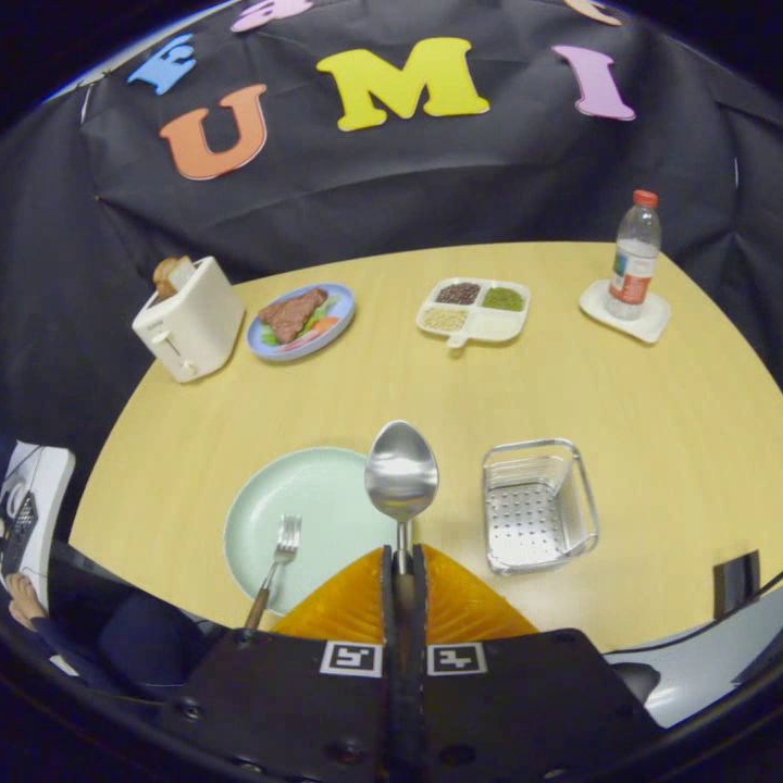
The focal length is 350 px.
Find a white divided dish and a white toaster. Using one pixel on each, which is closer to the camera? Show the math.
White divided dish: pixel (474, 309), depth ≈ 50.1 cm
White toaster: pixel (189, 321), depth ≈ 44.8 cm
Comparison: 44.8 < 50.1
Closer to the camera: white toaster
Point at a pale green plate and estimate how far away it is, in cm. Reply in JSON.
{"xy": [321, 504], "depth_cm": 33.8}
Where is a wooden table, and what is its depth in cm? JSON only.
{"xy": [667, 435], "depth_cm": 32.2}
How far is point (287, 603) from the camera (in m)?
0.27
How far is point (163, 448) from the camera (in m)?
0.44
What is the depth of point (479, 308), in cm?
50.0
